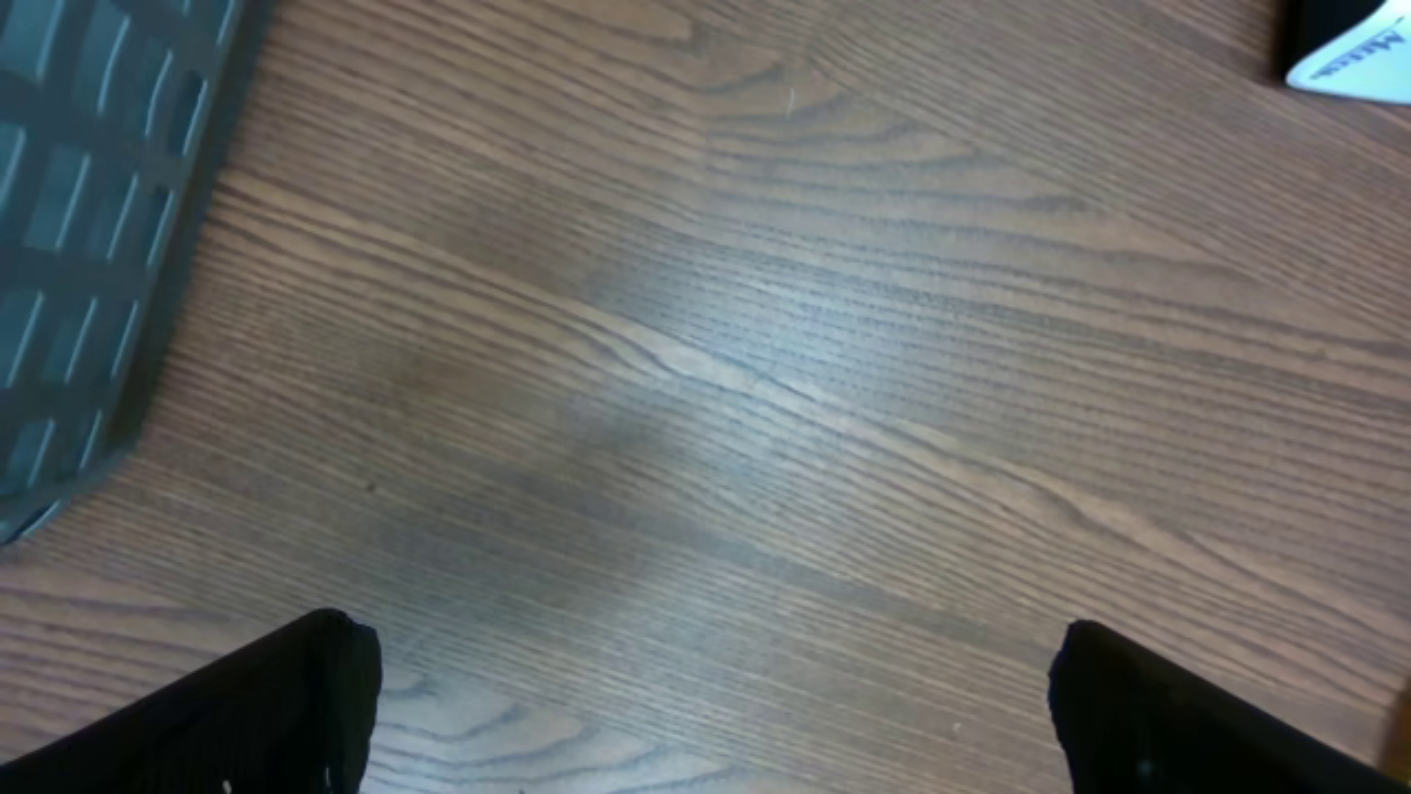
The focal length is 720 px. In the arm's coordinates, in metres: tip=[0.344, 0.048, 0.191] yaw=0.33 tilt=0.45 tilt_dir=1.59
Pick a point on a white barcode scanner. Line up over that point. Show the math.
White barcode scanner: pixel (1350, 31)
Spot straight below the gripper: (634, 468)
Gap right in the picture ≈ 0.282 m
Gap up in the picture ≈ 0.178 m
Picture right, in the arm's axes = (cos(yaw), sin(yaw)) = (cos(0.33), sin(0.33)) = (0.946, 0.324)
Picture up, in the arm's axes = (-sin(yaw), cos(yaw)) = (-0.324, 0.946)
Move = gap right × picture right + gap up × picture up = 0.282 × (0.946, 0.324) + 0.178 × (-0.324, 0.946) = (0.209, 0.260) m
Goal = tip + move = (0.344, 0.048) + (0.209, 0.260) = (0.553, 0.308) m
Length of the move = √(0.209² + 0.260²) = 0.334 m
Lined up before the move (within 0.02 m)? 0.334 ≥ 0.02, so no
